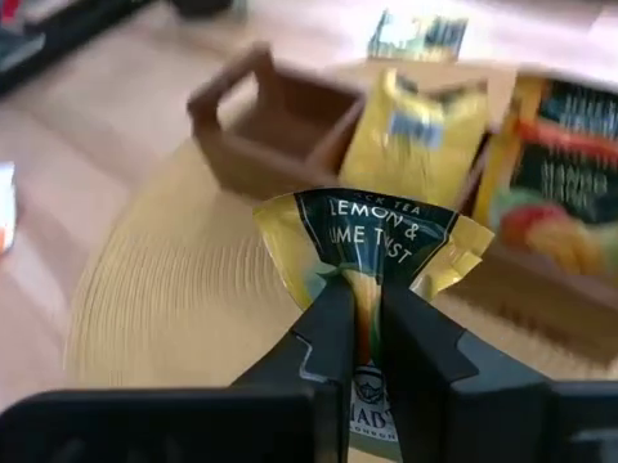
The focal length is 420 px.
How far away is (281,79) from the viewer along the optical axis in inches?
11.02

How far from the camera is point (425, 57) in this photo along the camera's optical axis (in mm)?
330

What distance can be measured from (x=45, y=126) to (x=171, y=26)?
169 millimetres

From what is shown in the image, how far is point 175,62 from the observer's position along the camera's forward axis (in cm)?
40.7

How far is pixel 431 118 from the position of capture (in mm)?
189

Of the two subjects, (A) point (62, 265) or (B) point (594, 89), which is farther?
(A) point (62, 265)

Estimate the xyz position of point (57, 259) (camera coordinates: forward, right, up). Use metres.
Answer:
(0.284, -0.165, -0.018)

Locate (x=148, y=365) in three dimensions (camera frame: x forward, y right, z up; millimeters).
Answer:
(223, -83, -70)

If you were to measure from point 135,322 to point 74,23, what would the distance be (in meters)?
0.393

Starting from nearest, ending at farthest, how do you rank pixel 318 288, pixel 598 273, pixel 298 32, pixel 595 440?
pixel 595 440
pixel 318 288
pixel 598 273
pixel 298 32

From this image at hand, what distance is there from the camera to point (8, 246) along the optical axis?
0.300 m

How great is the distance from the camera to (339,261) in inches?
4.07

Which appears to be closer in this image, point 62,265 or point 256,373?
point 256,373

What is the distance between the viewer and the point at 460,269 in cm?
10.7

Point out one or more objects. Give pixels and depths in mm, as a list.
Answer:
- yellow tea sachet (366, 245): 103 mm

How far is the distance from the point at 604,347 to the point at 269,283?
0.533 feet

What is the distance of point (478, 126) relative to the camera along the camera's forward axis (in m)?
0.186

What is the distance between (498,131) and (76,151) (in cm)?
32.7
